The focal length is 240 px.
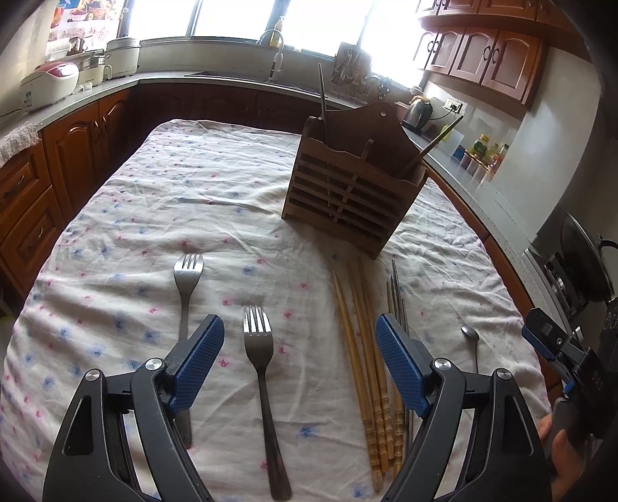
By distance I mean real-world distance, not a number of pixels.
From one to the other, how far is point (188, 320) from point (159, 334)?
0.030m

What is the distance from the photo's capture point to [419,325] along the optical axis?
251 millimetres

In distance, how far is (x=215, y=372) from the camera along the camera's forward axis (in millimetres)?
163

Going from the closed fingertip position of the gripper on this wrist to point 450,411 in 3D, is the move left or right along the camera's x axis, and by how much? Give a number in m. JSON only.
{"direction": "right", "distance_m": 0.046}

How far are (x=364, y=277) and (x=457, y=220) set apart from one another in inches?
16.56

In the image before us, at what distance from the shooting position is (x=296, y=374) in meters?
0.179

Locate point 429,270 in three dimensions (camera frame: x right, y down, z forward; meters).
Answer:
(0.207, 0.027, 0.332)

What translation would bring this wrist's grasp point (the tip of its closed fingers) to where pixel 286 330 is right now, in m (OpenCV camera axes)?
(-0.010, 0.034, 0.076)

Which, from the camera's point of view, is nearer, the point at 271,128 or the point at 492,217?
the point at 492,217

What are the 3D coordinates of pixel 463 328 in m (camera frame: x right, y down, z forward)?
(0.231, 0.104, 0.261)

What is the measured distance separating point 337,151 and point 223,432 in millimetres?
283

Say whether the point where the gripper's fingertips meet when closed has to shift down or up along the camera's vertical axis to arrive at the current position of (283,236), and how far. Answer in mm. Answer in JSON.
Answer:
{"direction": "up", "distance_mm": 55}

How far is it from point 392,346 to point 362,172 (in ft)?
0.668

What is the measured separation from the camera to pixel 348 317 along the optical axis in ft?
0.762

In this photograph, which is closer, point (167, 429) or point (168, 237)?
point (167, 429)

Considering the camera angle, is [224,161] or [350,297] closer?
[350,297]

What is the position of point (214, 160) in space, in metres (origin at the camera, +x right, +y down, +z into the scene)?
(-0.148, -0.167, 0.388)

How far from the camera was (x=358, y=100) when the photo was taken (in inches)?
53.78

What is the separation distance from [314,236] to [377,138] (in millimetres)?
155

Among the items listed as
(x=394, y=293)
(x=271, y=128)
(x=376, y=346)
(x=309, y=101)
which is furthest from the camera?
(x=271, y=128)

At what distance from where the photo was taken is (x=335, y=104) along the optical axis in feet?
3.518

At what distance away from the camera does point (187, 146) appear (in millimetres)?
406

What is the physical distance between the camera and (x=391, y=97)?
1.407 metres

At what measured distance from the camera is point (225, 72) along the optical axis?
1.292 m

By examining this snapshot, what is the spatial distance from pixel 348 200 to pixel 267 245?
0.110m

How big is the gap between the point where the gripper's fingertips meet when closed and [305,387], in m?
0.087

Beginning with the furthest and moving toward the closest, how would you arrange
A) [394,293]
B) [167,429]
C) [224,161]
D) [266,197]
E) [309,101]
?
1. [309,101]
2. [224,161]
3. [266,197]
4. [394,293]
5. [167,429]
